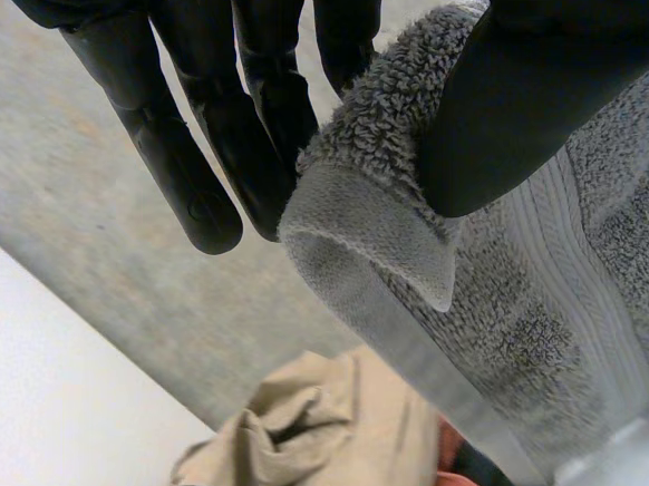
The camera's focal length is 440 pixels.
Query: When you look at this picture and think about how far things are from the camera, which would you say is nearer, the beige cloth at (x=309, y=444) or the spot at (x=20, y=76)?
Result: the beige cloth at (x=309, y=444)
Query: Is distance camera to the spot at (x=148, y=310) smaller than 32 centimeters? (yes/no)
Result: no
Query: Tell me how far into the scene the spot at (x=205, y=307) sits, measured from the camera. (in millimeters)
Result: roughly 725 millimeters
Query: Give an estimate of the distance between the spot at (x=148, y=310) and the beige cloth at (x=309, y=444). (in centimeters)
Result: roughly 39.0 centimeters
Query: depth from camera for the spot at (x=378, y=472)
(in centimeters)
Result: roughly 35.1 centimeters
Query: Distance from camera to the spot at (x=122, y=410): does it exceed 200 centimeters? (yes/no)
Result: no
